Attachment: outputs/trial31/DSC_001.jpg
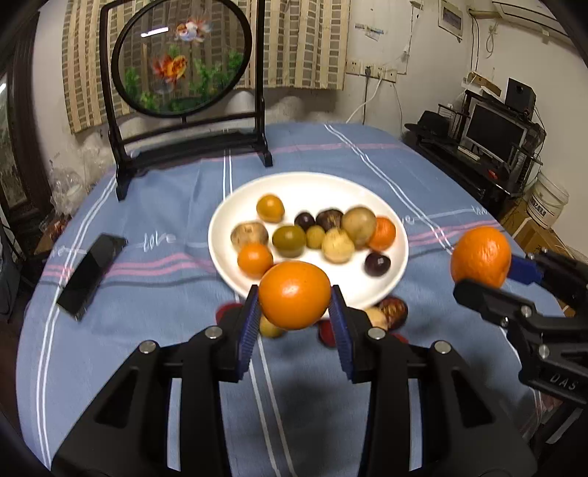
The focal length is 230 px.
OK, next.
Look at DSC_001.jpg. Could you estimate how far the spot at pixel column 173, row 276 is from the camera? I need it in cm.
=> 24.4 cm
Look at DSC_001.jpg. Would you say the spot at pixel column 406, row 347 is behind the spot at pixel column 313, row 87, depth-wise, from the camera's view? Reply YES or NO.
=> NO
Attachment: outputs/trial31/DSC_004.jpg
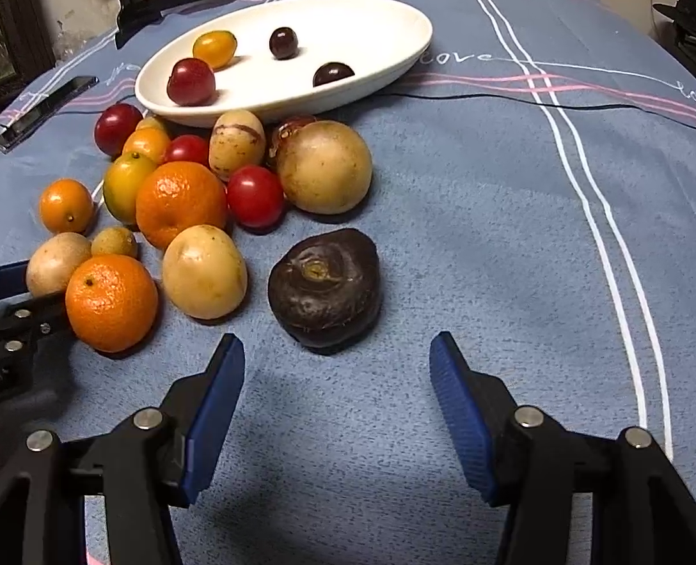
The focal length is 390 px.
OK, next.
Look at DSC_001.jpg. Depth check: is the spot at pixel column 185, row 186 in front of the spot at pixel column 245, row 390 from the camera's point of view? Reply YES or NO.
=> NO
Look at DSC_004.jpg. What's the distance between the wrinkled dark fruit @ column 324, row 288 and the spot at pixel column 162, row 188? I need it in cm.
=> 9.1 cm
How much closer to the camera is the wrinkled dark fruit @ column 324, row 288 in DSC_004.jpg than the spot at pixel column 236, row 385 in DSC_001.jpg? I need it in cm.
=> 2.6 cm
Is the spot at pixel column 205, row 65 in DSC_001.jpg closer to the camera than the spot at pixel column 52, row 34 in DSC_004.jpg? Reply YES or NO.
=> YES
